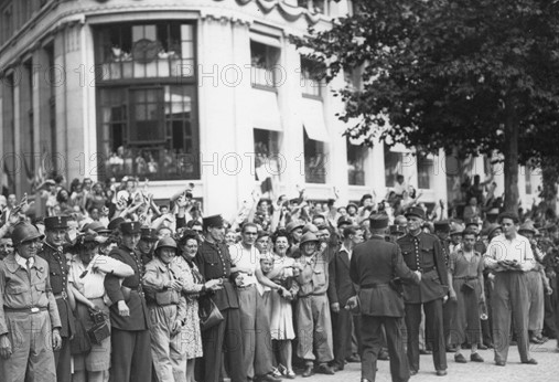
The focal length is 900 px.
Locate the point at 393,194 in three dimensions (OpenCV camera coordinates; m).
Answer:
(2.78, 0.09, 22.03)

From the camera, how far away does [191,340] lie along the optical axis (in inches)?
410

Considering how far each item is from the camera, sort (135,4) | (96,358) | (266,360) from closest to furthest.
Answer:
(96,358) → (266,360) → (135,4)

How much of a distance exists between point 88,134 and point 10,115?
32.1 ft

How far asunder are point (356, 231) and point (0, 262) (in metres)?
6.01

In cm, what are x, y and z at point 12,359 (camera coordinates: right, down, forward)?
(-247, 156, 835)

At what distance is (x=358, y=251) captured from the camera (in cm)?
1111

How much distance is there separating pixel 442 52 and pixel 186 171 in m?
11.6

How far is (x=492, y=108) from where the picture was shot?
2034cm

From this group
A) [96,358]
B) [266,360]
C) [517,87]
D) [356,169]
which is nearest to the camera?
[96,358]

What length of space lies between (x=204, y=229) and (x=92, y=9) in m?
19.2

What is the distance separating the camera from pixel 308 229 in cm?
1276

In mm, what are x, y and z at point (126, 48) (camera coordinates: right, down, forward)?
(-4952, -4613, 29181)

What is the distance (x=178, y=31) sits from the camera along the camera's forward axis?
29.1 meters

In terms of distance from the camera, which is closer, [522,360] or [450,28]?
[522,360]

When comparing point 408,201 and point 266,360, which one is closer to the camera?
point 266,360

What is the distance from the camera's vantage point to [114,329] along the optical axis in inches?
373

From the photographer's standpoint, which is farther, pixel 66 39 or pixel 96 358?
pixel 66 39

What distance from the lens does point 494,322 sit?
12.7m

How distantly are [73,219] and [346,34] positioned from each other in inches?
440

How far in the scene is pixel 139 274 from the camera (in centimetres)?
977

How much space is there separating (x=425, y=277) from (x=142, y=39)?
62.9 ft

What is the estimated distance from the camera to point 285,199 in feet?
66.5
